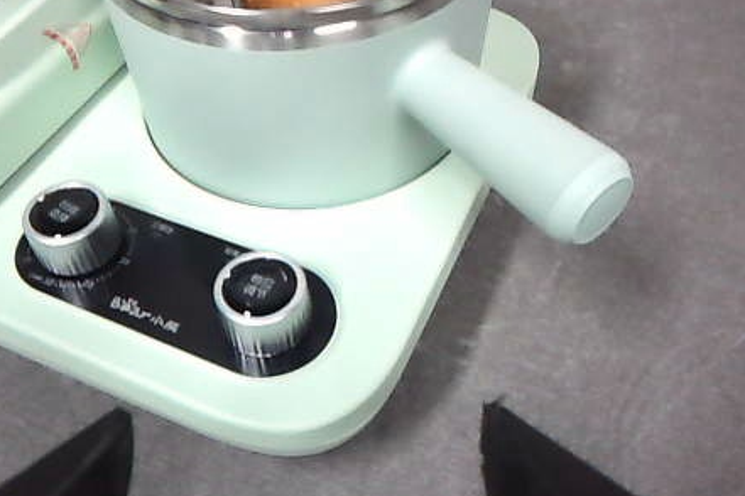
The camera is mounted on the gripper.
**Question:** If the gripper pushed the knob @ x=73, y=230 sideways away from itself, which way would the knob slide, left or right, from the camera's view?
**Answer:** left

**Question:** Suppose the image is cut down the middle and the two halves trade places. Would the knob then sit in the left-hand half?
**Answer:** no

